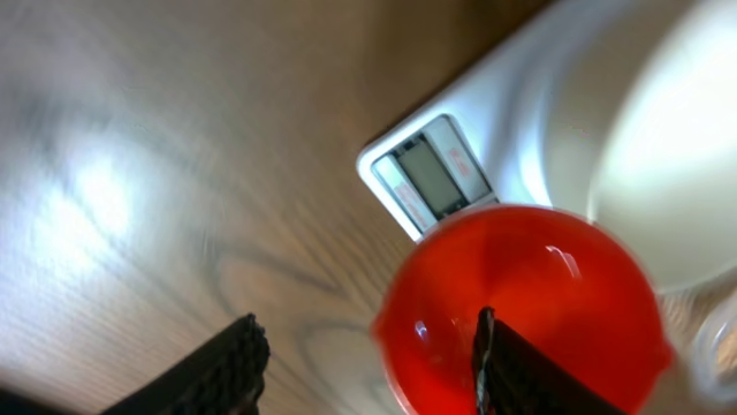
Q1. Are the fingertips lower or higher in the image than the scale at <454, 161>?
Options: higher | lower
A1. lower

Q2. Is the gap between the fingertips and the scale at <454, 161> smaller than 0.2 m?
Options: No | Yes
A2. Yes

